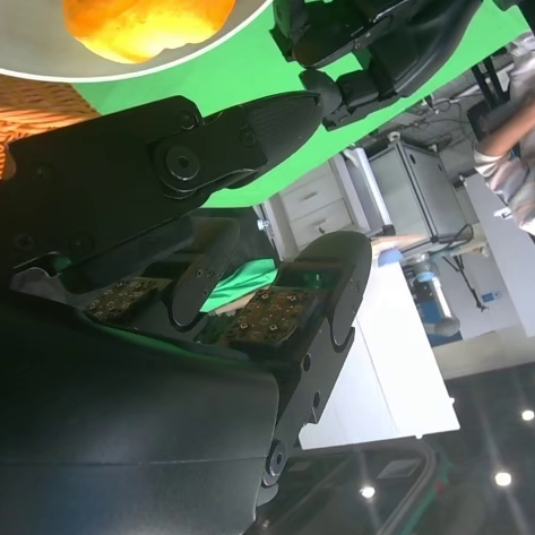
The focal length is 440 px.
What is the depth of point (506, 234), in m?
3.452
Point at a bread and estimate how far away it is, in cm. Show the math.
Position in the image: (144, 24)
Edge pixels: (69, 32), (217, 32)
Apparent size = 217 − 69 = 148 px
Actual size ≈ 7.1 cm
Distance = focal length × actual size ÷ apparent size = 440 × 7.1 ÷ 148 = 21.1 cm
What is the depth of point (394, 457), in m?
4.995
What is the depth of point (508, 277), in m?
3.494
